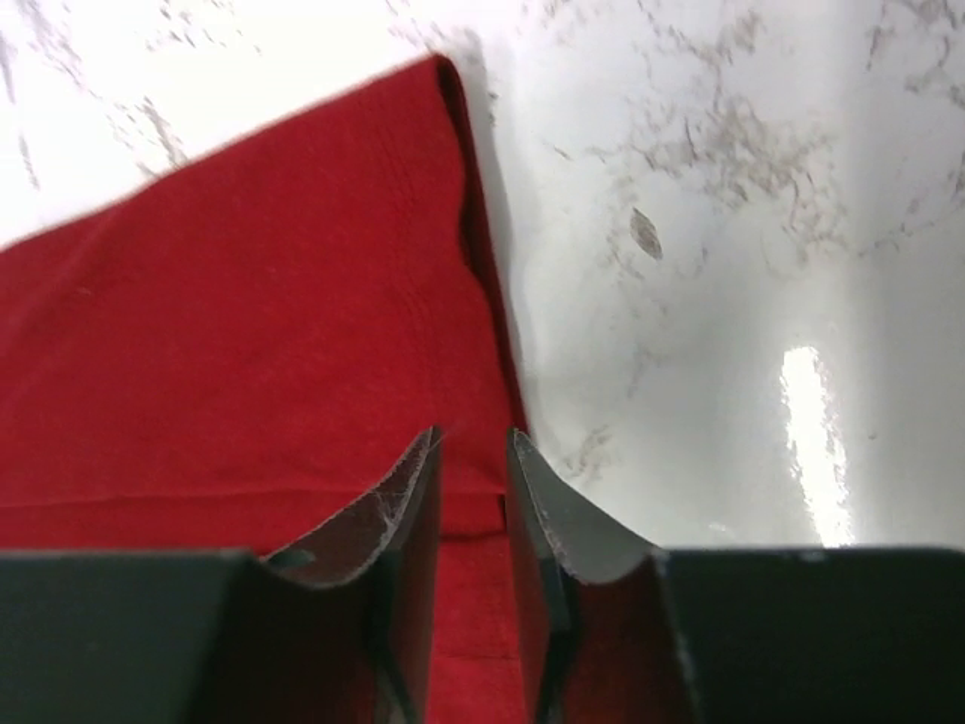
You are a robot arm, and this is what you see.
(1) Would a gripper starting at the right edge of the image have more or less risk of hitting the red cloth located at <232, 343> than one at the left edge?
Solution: Less
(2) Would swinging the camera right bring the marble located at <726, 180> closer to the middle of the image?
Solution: Yes
